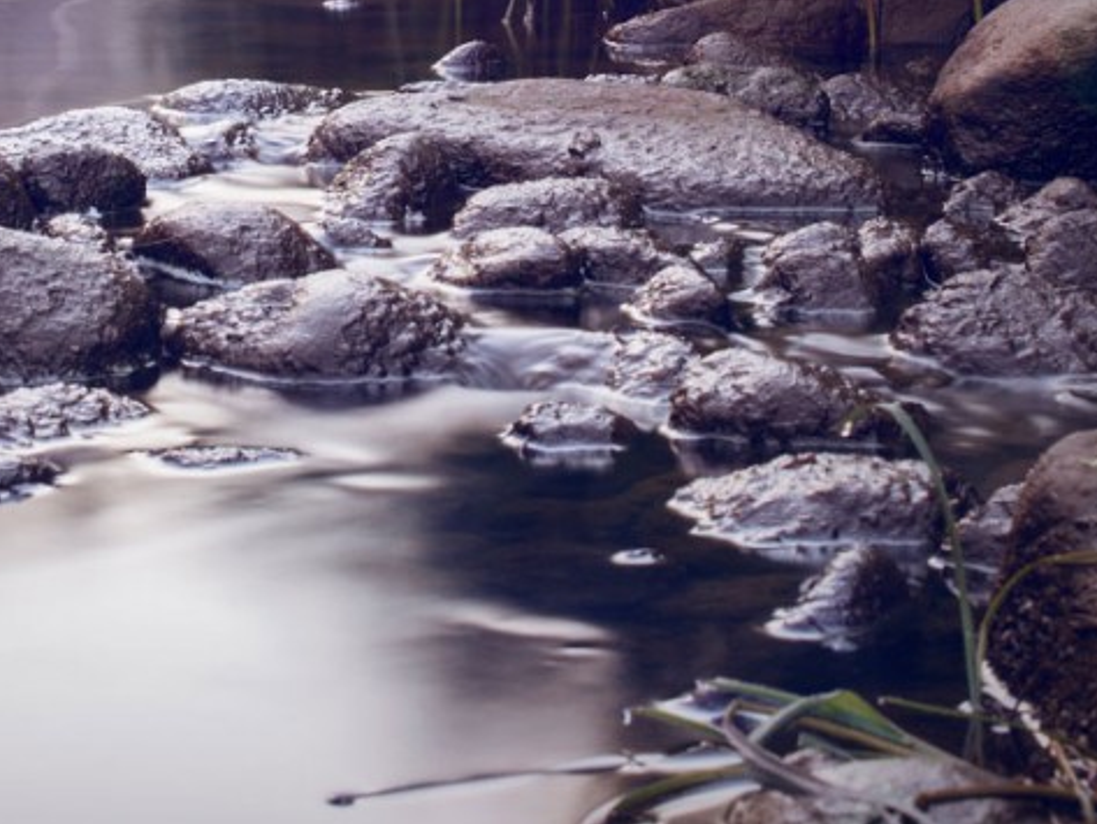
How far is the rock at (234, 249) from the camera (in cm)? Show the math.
Edge pixels: (131, 250), (330, 250)
Physical size ≈ 22.9 cm
Apparent size = 330 − 131 = 199 px
Focal length ≈ 2390 px
Depth = focal length × physical size / apparent size = 2390 × 22.9 / 199 = 275.0 cm
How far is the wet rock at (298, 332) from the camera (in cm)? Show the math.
Edge pixels: (166, 325), (465, 325)
Physical size ≈ 30.8 cm
Apparent size = 465 − 166 = 299 px
Depth = focal length × physical size / apparent size = 2390 × 30.8 / 299 = 246.2 cm
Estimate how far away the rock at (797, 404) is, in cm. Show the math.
Edge pixels: (667, 404), (899, 430)
Physical size ≈ 21.6 cm
Apparent size = √((899 − 667)² + (430 − 404)²) = 233 px
Depth = focal length × physical size / apparent size = 2390 × 21.6 / 233 = 221.6 cm
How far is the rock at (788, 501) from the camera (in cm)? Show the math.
Edge pixels: (667, 502), (937, 502)
Physical size ≈ 22.5 cm
Apparent size = 937 − 667 = 270 px
Depth = focal length × physical size / apparent size = 2390 × 22.5 / 270 = 199.2 cm
